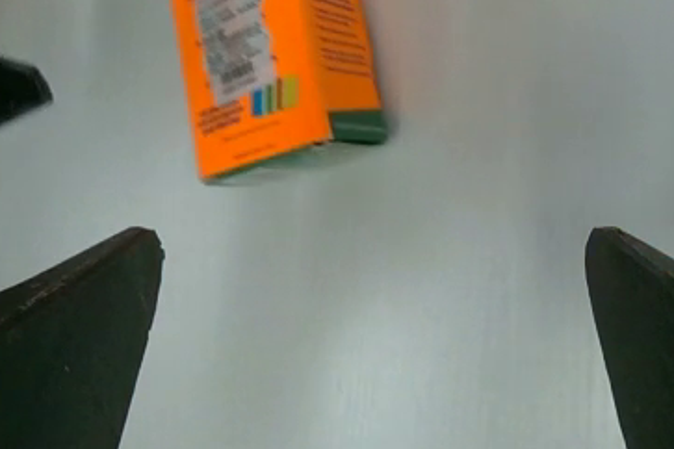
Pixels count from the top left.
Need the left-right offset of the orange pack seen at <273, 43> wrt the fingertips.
4.2 centimetres to the left
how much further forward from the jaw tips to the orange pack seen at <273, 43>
13.9 centimetres
